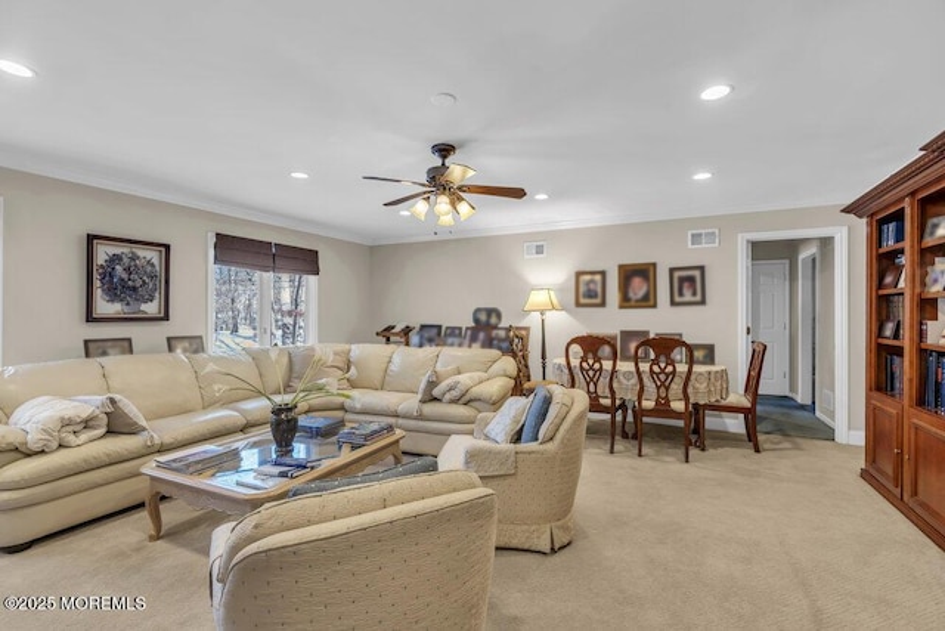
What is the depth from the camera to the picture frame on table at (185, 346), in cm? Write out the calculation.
Edge pixels: (166, 344), (204, 344)
True size parallel to the image plane ≈ 34.9 cm
Size in the image = 204 - 166 = 38 px
Focal length ≈ 480 px
Distance = focal length · true size / size in the image = 480 · 34.9 / 38 = 440.8 cm
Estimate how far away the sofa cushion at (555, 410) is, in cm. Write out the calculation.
Edge pixels: (556, 384), (545, 443)
True size parallel to the image plane ≈ 31.5 cm
Size in the image = √((556 - 545)² + (443 - 384)²) = 60 px
Distance = focal length · true size / size in the image = 480 · 31.5 / 60 = 252.0 cm
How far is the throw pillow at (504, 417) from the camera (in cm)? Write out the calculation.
Edge pixels: (521, 396), (495, 442)
True size parallel to the image plane ≈ 30.3 cm
Size in the image = √((521 - 495)² + (442 - 396)²) = 53 px
Distance = focal length · true size / size in the image = 480 · 30.3 / 53 = 274.4 cm
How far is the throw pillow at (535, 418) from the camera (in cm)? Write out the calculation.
Edge pixels: (545, 385), (525, 443)
True size parallel to the image plane ≈ 33.2 cm
Size in the image = √((545 - 525)² + (443 - 385)²) = 61 px
Distance = focal length · true size / size in the image = 480 · 33.2 / 61 = 261.2 cm
